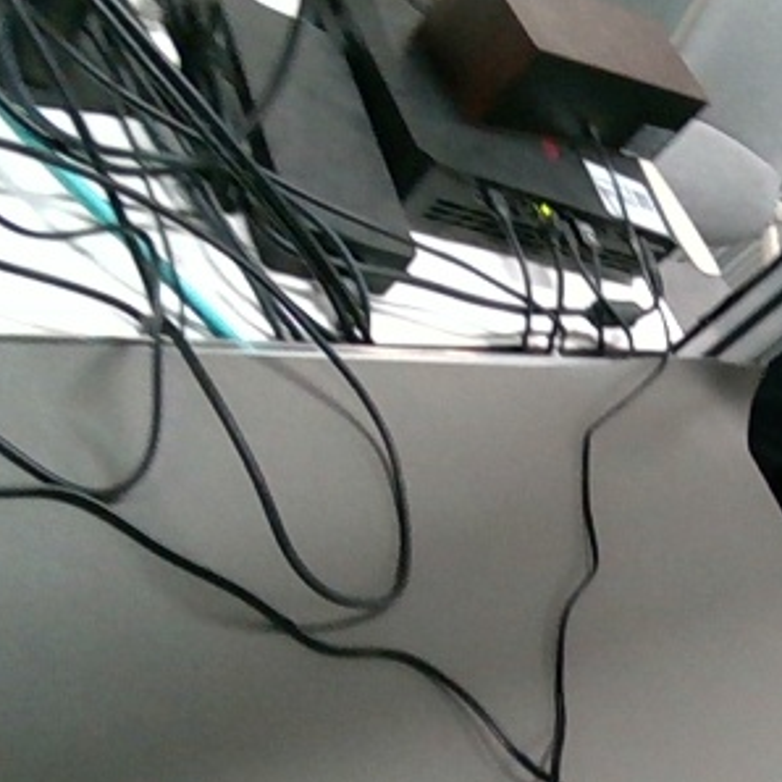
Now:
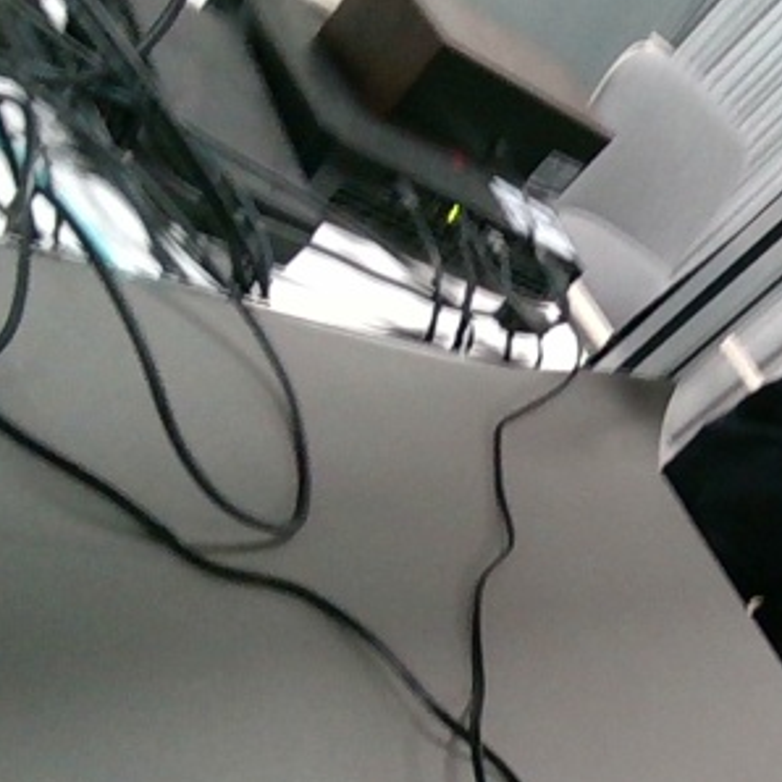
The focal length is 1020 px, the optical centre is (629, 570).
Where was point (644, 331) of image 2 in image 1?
[736, 311]
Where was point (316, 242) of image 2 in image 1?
[411, 273]
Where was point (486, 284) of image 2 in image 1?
[578, 276]
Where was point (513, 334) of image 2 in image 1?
[603, 328]
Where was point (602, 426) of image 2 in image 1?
[689, 415]
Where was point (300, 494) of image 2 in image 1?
[401, 552]
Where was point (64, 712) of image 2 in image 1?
out of view
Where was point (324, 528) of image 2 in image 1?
[422, 583]
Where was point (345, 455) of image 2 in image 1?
[440, 503]
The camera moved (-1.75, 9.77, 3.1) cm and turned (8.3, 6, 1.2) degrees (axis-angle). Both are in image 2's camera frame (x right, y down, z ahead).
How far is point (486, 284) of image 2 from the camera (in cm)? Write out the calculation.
Match in image 1: (578, 276)
Lens distortion: small
Corrected for the turn = (578, 276) rotated by (-8.3, -6, -1.2) degrees = (468, 431)
Parallax in y = 431 − 284 = 147 px
Pixels from centre = 431 − 570 = -139 px
Depth = (focal length × move down − pixels from centre × move ahead) / parallax = (1020 × 9.77 − (-139) × 3.1) / 147 = (9965.4 − (-430.9)) / 147 = 10396.3 / 147 = 70.7 cm
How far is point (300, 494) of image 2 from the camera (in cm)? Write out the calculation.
Match in image 1: (401, 552)
Lens distortion: small
Corrected for the turn = (401, 552) rotated by (-8.3, -6, -1.2) degrees = (284, 708)
Parallax in y = 708 − 494 = 214 px
Pixels from centre = 708 − 570 = 138 px
Depth = (focal length × move down − pixels from centre × move ahead) / parallax = (1020 × 9.77 − 138 × 3.1) / 214 = (9965.4 − 427.8) / 214 = 9537.6 / 214 = 44.6 cm
